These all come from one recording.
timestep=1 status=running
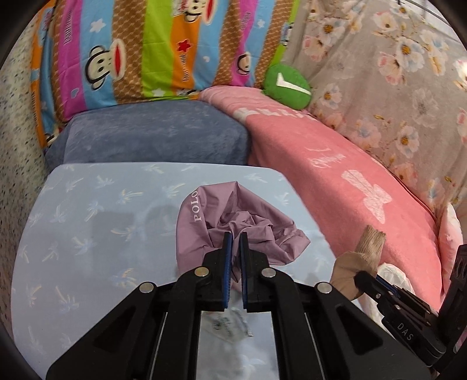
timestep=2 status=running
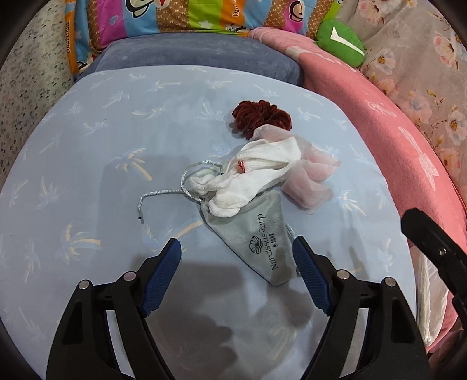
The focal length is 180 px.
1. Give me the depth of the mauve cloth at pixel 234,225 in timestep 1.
0.131 m.
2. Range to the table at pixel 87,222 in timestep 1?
0.237 m.
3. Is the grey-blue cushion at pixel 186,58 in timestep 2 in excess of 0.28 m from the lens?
Yes.
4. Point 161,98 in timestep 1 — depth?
0.740 m.
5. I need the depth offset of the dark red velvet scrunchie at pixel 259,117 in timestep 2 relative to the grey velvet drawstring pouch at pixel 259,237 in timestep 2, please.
0.046 m.
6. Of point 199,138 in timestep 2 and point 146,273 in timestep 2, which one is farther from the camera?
Point 199,138 in timestep 2.
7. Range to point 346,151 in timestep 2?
0.252 m.
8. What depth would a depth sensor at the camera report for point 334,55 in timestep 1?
0.762 m.
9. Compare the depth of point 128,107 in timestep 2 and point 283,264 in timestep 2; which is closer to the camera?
Point 283,264 in timestep 2.
